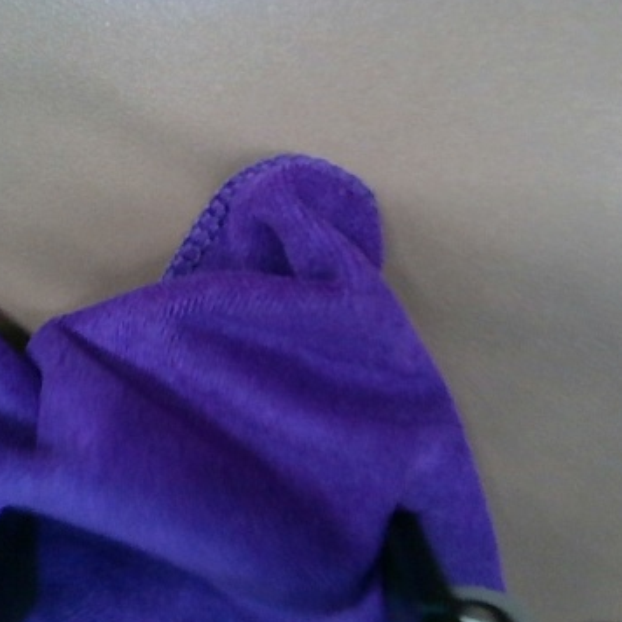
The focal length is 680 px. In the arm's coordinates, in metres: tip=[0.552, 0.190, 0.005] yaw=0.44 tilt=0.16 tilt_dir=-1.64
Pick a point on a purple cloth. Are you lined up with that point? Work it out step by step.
Purple cloth: pixel (222, 427)
Where the gripper would land: (215, 531)
Error right in the picture ~ 0.005 m
Error up in the picture ~ 0.037 m
Picture right, in the arm's axes = (cos(yaw), sin(yaw)) = (cos(0.44), sin(0.44)) = (0.905, 0.426)
Picture up, in the arm's axes = (-sin(yaw), cos(yaw)) = (-0.426, 0.905)
Move = error right * picture right + error up * picture up = 0.005 * (0.905, 0.426) + 0.037 * (-0.426, 0.905) = (-0.011, 0.036) m
Goal = tip + move = (0.552, 0.190) + (-0.011, 0.036) = (0.541, 0.226) m
Length of the move = sqrt((-0.011)**2 + 0.036**2) = 0.038 m
Lined up (within 0.02 m)? 0.038 >= 0.02, so no
